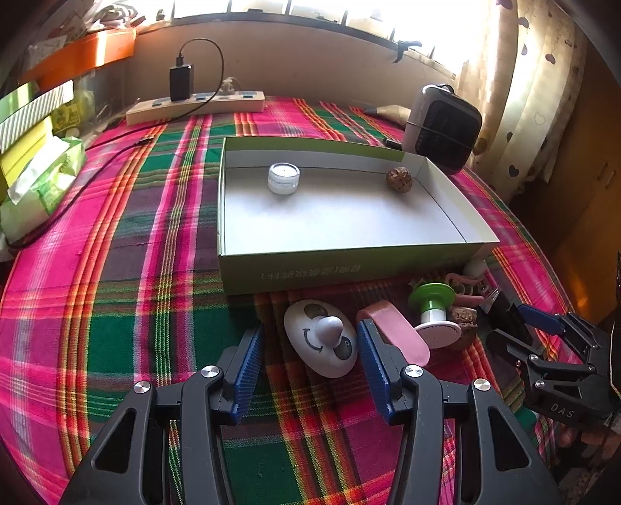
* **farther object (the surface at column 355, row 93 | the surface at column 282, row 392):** The surface at column 355, row 93.
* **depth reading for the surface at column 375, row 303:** 13.2 cm.
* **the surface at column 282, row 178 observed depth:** 18.9 cm.
